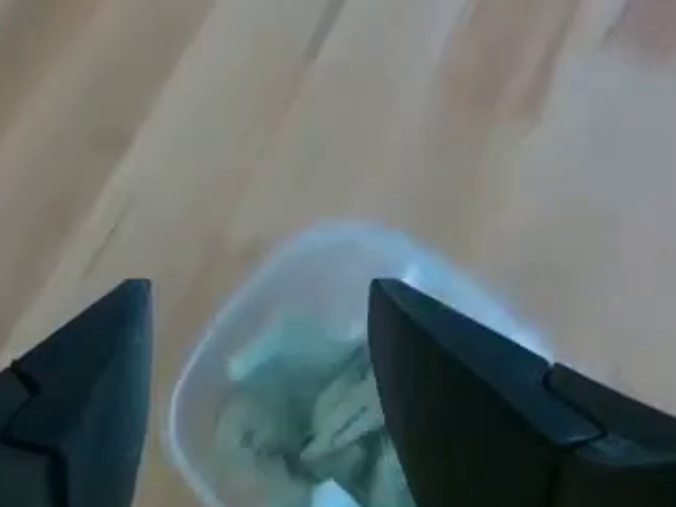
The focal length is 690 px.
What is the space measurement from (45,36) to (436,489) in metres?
0.23

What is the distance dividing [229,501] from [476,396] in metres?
0.15

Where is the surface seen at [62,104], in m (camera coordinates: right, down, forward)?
(-0.104, -0.056, 0.244)

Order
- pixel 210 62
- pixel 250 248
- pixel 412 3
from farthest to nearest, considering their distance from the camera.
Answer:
pixel 412 3 > pixel 210 62 > pixel 250 248

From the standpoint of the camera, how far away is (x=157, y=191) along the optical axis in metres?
0.24

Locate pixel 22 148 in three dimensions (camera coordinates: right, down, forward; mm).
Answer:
(-115, -38, 236)

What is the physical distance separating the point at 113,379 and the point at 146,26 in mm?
218

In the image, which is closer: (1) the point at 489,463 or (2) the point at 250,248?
(1) the point at 489,463

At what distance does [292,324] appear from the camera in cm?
22.9

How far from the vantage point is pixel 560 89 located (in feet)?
0.91

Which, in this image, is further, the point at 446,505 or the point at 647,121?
the point at 647,121

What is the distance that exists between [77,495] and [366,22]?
24.3cm

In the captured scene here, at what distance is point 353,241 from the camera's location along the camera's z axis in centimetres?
24.5

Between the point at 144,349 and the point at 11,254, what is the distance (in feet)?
0.51

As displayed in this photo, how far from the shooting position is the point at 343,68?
0.27m

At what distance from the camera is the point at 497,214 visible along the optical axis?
0.26 metres

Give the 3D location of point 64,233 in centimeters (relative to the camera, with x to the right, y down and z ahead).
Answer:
(-9.5, -0.7, 22.9)

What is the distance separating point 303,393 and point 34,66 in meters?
0.16

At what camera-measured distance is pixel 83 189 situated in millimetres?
235

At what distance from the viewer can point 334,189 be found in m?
0.25

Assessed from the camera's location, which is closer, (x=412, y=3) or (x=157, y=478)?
(x=157, y=478)

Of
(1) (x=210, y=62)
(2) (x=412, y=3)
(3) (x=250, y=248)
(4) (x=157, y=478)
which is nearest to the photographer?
(4) (x=157, y=478)

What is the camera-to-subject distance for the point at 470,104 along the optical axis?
0.27 metres
